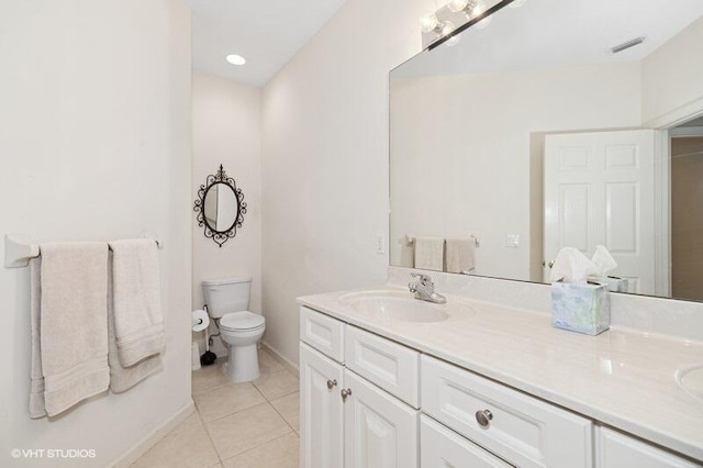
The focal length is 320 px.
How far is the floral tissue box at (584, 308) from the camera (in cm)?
91.2
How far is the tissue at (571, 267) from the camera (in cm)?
98.6
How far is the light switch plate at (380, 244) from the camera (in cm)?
175.8
